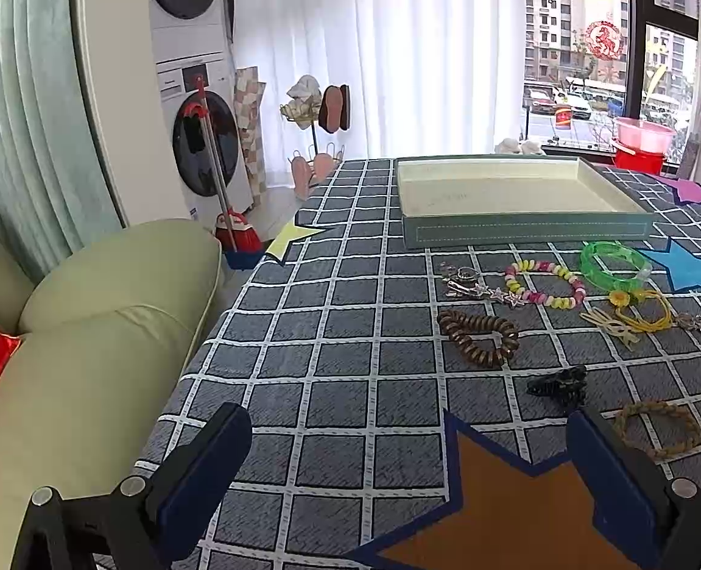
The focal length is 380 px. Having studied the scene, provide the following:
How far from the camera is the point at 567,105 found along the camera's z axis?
5.625 ft

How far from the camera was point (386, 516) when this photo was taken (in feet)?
0.520

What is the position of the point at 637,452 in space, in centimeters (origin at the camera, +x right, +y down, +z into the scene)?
(6.7, 4.0, 6.3)

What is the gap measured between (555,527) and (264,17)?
2347 mm

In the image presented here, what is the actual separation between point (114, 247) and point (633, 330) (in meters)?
0.774

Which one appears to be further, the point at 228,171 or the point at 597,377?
the point at 228,171

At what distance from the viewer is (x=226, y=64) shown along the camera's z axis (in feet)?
5.175

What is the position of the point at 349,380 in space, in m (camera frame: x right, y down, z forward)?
(-0.001, 0.061, 0.237)

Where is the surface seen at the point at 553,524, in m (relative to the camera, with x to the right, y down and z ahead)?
(0.094, 0.116, 0.134)

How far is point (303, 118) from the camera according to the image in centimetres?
183.4

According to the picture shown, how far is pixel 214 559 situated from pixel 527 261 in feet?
1.066

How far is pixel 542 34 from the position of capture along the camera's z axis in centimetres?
150.7

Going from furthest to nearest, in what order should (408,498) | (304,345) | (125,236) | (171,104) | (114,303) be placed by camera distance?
(171,104), (125,236), (114,303), (304,345), (408,498)

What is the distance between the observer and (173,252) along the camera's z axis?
1.959 ft

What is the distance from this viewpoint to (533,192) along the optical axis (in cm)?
44.8

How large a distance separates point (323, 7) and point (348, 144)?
0.811m

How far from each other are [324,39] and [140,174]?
4.519ft

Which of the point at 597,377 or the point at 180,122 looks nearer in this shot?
the point at 597,377

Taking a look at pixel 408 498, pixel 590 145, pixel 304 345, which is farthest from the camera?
pixel 590 145

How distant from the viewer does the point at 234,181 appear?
1.805 meters

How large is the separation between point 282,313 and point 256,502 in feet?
0.540

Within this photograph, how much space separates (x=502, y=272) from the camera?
312mm
